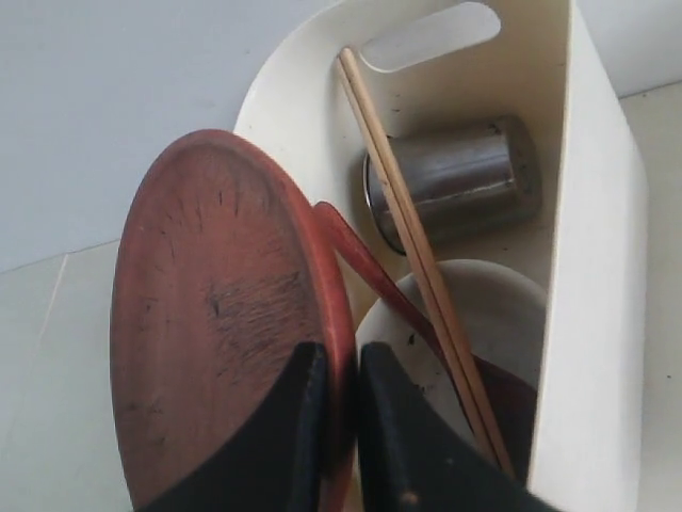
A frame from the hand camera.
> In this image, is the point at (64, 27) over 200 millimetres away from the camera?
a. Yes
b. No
a
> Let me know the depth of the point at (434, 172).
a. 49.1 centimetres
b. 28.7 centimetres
b
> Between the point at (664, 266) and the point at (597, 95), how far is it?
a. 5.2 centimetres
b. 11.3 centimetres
b
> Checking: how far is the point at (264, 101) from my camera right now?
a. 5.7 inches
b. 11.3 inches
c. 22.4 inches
b
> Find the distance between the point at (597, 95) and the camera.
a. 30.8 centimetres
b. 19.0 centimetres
b
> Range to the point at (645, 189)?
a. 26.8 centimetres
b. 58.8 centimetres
a
